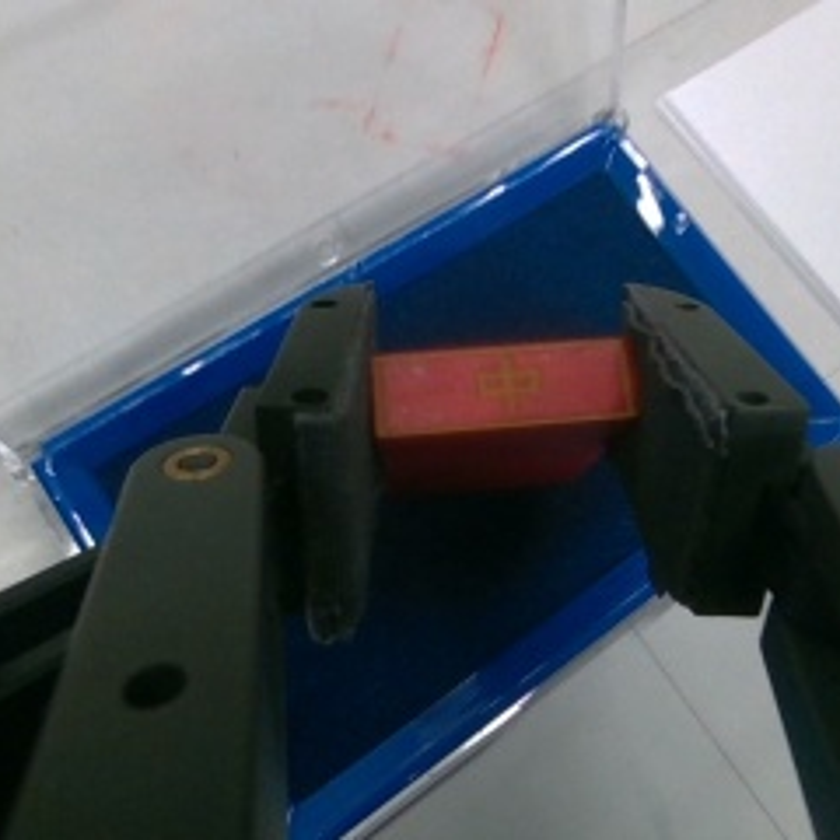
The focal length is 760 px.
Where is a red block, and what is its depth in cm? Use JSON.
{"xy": [498, 418], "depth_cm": 9.5}
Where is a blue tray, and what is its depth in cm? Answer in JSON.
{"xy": [509, 568], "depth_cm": 13.5}
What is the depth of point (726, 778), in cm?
14.3
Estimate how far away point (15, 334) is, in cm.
15.2
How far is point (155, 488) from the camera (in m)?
0.07
